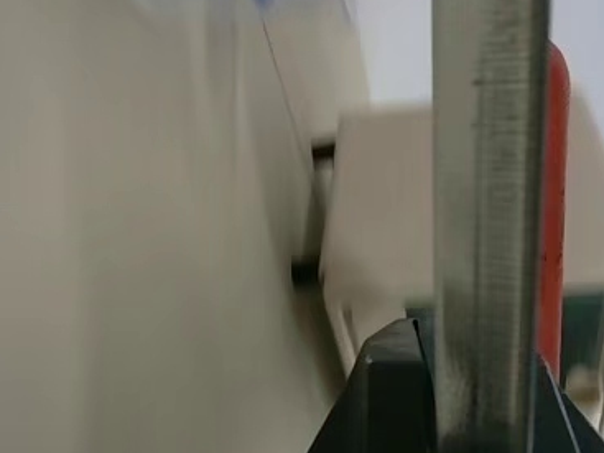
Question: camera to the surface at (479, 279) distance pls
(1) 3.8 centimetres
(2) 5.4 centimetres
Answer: 2

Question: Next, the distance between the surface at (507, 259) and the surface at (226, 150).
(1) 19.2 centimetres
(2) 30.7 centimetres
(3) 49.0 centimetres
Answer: 1

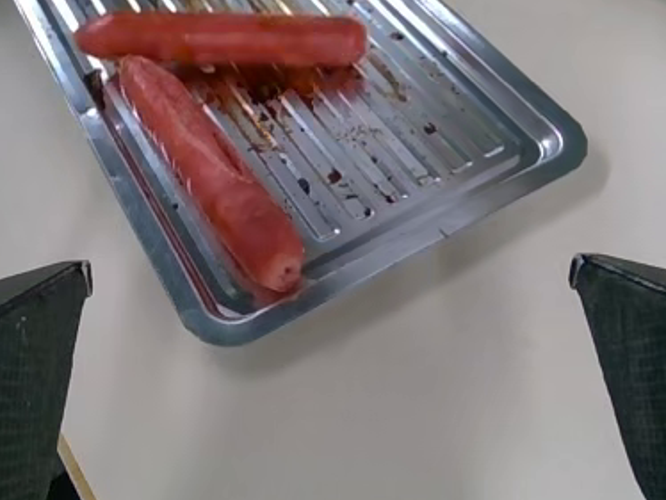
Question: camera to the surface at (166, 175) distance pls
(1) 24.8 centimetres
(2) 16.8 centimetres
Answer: 1

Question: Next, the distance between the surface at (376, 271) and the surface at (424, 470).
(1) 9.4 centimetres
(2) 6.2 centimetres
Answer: 2

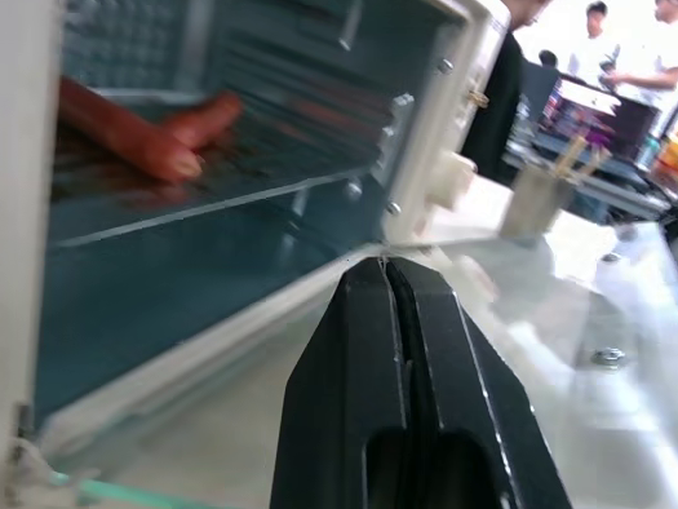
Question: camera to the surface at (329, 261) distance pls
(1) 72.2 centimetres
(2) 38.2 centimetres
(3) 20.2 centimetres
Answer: 2

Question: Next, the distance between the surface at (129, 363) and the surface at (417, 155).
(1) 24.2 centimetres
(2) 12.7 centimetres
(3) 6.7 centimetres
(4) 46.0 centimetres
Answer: 1

